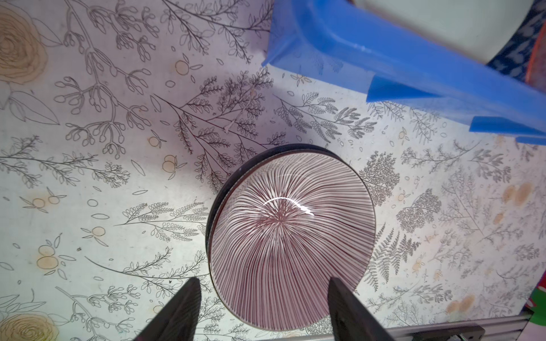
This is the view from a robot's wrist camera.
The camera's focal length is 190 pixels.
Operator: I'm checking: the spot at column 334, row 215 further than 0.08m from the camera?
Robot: Yep
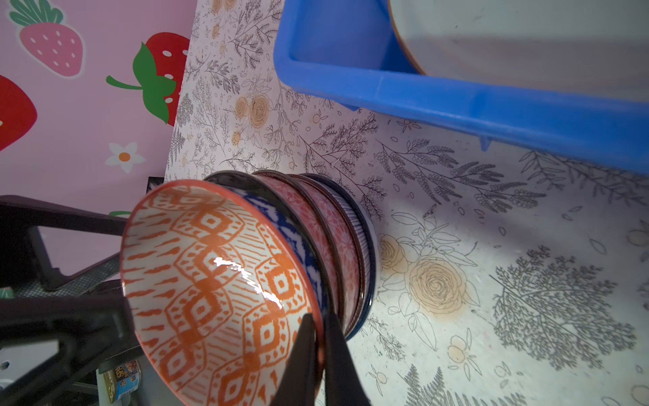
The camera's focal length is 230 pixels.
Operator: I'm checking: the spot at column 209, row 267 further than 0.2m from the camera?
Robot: Nope
